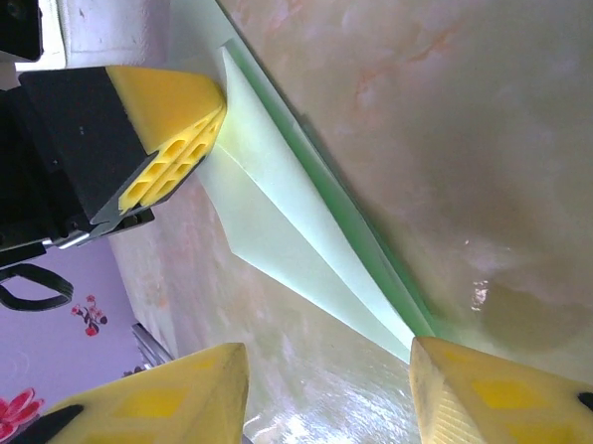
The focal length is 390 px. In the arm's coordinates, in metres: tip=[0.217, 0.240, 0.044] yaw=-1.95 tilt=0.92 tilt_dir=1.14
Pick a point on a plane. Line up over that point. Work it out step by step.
Plane: at (289, 226)
Going straight down, the gripper lands at: (417, 304)
Error right in the image ≈ -0.064 m
Error up in the image ≈ 0.003 m
Image right, in the arm's axes = (cos(yaw), sin(yaw)) = (cos(-1.95), sin(-1.95)) = (-0.370, -0.929)
Image up, in the arm's axes = (-sin(yaw), cos(yaw)) = (0.929, -0.370)
Move = error right · image right + error up · image up = -0.064 · (-0.370, -0.929) + 0.003 · (0.929, -0.370) = (0.026, 0.058) m
Target = tip + move = (0.217, 0.240) + (0.026, 0.058) = (0.243, 0.298) m
Distance to move = √(0.026² + 0.058²) = 0.064 m
Lined up before the move (within 0.02 m)? 0.064 ≥ 0.02, so no
